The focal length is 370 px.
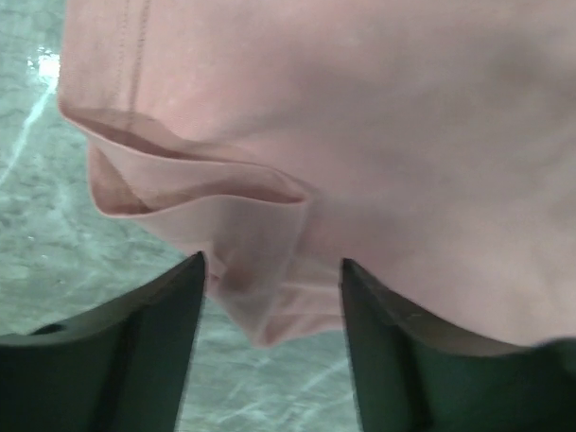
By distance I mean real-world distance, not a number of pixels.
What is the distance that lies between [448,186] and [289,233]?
0.077 meters

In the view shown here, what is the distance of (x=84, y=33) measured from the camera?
0.135 metres

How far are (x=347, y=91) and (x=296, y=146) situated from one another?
30 millimetres

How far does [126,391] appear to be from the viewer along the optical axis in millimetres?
77

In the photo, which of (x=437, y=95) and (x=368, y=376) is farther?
(x=437, y=95)

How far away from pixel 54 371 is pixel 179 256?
13.0cm

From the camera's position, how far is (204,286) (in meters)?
0.150

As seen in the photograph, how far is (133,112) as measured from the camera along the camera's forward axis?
0.148m

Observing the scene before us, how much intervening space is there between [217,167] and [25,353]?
0.114 meters

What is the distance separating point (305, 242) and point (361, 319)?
78mm

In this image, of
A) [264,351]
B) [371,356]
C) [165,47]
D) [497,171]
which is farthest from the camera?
[264,351]

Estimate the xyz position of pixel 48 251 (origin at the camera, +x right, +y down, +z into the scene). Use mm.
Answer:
(-116, 17, 177)

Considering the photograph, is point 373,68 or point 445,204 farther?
point 445,204

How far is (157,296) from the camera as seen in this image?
0.322 ft

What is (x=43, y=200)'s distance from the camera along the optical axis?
0.541 feet

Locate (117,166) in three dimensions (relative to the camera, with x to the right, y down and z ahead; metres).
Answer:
(-0.070, -0.020, 0.151)

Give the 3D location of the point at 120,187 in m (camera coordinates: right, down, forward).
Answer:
(-0.071, -0.012, 0.156)

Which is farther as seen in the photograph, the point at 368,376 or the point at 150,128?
the point at 150,128

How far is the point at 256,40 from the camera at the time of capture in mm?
139

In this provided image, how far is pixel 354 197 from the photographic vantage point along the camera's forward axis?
170 millimetres

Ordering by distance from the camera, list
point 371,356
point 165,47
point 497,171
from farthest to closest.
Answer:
point 497,171
point 165,47
point 371,356

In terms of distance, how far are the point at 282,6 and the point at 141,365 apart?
0.126 m

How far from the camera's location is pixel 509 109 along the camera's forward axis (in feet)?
0.515
